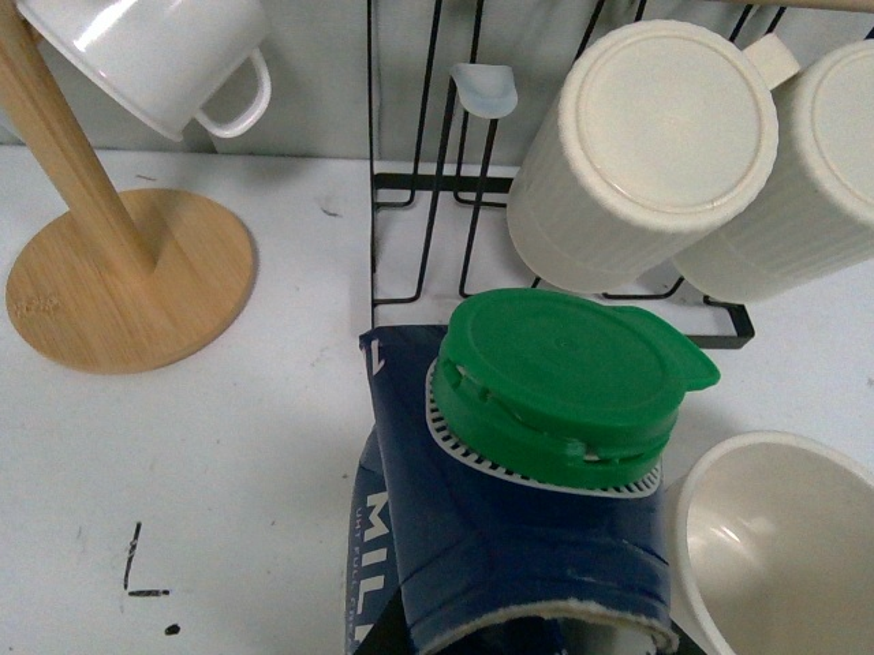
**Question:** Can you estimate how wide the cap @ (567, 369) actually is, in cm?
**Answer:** 3.2cm.

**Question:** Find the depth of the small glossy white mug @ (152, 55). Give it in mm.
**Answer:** 199mm.

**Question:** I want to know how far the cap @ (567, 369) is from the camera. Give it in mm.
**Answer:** 72mm.

